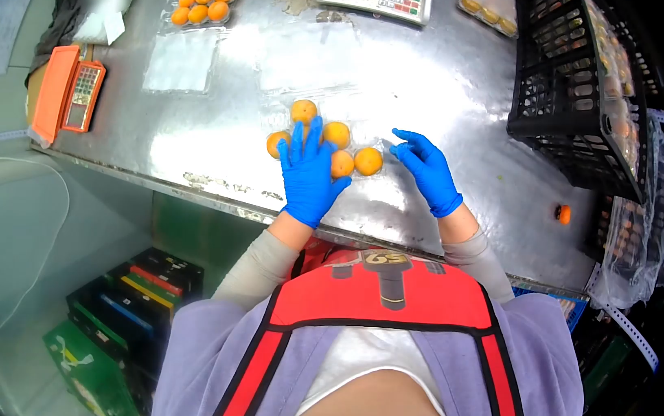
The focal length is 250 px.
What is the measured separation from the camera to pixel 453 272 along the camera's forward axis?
25.2 cm

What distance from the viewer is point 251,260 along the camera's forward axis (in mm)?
362

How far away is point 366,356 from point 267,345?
0.277 feet

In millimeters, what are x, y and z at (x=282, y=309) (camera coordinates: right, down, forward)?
(-45, 95, 218)

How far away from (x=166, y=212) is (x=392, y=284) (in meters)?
1.455

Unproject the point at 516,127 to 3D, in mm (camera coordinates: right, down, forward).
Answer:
(427, -183, 436)

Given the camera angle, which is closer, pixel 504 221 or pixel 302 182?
pixel 302 182

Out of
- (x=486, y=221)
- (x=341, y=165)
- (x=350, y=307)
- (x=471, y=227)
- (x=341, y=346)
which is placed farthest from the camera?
(x=486, y=221)

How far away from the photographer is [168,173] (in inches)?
19.30

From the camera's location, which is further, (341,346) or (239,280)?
(239,280)

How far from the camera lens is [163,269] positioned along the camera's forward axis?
3.847 ft

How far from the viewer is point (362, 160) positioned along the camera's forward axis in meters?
0.439

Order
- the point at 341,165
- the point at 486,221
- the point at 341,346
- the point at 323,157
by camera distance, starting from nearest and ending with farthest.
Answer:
the point at 341,346 < the point at 323,157 < the point at 341,165 < the point at 486,221

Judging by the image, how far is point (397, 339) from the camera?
198 millimetres

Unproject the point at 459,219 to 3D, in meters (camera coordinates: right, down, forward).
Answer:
(0.189, 0.015, 0.336)

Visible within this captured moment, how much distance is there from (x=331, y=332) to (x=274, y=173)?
35.4 centimetres

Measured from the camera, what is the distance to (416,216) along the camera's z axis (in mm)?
505

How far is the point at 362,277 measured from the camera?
253 millimetres

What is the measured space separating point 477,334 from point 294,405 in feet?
0.557

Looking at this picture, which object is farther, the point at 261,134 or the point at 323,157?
the point at 261,134

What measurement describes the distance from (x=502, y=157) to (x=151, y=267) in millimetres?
1623

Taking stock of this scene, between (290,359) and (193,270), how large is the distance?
4.553 ft

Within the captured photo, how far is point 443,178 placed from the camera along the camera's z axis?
0.354 meters
